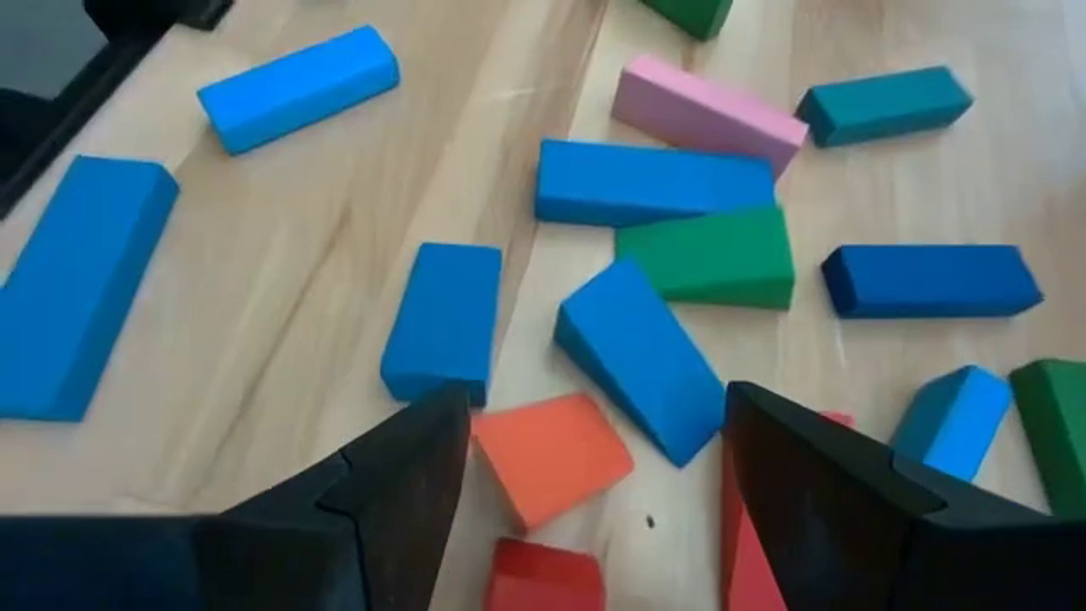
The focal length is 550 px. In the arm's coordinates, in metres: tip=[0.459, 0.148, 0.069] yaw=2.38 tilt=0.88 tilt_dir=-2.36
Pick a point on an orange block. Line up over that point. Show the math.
Orange block: at (552, 457)
Spot straight below the gripper: (581, 459)
Gap right in the picture: about -0.008 m
Gap up in the picture: about -0.001 m
Picture right, in the arm's axes = (cos(yaw), sin(yaw)) = (cos(2.38), sin(2.38)) = (-0.724, 0.690)
Picture up, in the arm's axes = (-sin(yaw), cos(yaw)) = (-0.690, -0.724)
Move = gap right * picture right + gap up * picture up = -0.008 * (-0.724, 0.690) + (-0.001) * (-0.690, -0.724) = (0.006, -0.005) m
Target = tip + move = (0.459, 0.148) + (0.006, -0.005) = (0.465, 0.143) m
Length of the move = sqrt(0.006^2 + (-0.005)^2) = 0.008 m
Lined up before moving (within 0.02 m)? 0.008 < 0.02, so yes
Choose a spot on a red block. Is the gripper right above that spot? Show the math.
Red block: at (543, 576)
Spot straight below the gripper: (581, 459)
Gap right in the picture: about -0.010 m
Gap up in the picture: about -0.029 m
Picture right, in the arm's axes = (cos(yaw), sin(yaw)) = (cos(2.38), sin(2.38)) = (-0.724, 0.690)
Picture up, in the arm's axes = (-sin(yaw), cos(yaw)) = (-0.690, -0.724)
Move = gap right * picture right + gap up * picture up = -0.010 * (-0.724, 0.690) + (-0.029) * (-0.690, -0.724) = (0.027, 0.014) m
Target = tip + move = (0.459, 0.148) + (0.027, 0.014) = (0.486, 0.162) m
Length of the move = sqrt(0.027^2 + 0.014^2) = 0.030 m
Lined up (within 0.02 m)? 0.030 >= 0.02, so no
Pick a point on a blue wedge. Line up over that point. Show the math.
Blue wedge: at (642, 360)
Spot straight below the gripper: (581, 459)
Gap right in the picture: about 0.021 m
Gap up in the picture: about 0.032 m
Picture right, in the arm's axes = (cos(yaw), sin(yaw)) = (cos(2.38), sin(2.38)) = (-0.724, 0.690)
Picture up, in the arm's axes = (-sin(yaw), cos(yaw)) = (-0.690, -0.724)
Move = gap right * picture right + gap up * picture up = 0.021 * (-0.724, 0.690) + 0.032 * (-0.690, -0.724) = (-0.037, -0.009) m
Target = tip + move = (0.459, 0.148) + (-0.037, -0.009) = (0.422, 0.139) m
Length of the move = sqrt((-0.037)^2 + (-0.009)^2) = 0.038 m
Lined up before moving (within 0.02 m)? 0.038 >= 0.02, so no
